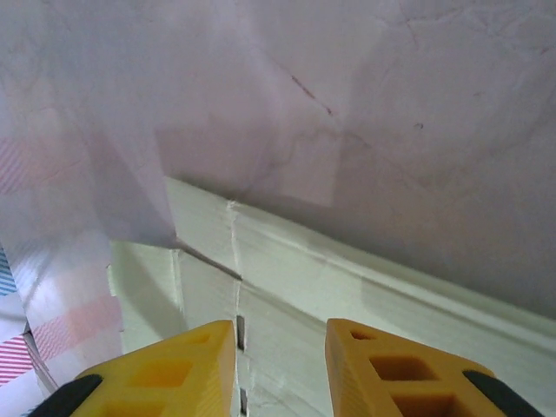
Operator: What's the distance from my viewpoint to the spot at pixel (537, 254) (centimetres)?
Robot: 7.2 cm.
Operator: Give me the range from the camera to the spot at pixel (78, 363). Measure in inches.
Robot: 15.3 in.
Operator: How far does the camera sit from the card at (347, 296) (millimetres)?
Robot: 109 mm.
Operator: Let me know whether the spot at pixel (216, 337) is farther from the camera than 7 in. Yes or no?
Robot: No.
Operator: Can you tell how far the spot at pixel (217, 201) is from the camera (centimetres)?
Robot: 13.7 cm.
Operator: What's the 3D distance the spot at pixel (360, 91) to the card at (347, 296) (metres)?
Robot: 0.062 m.
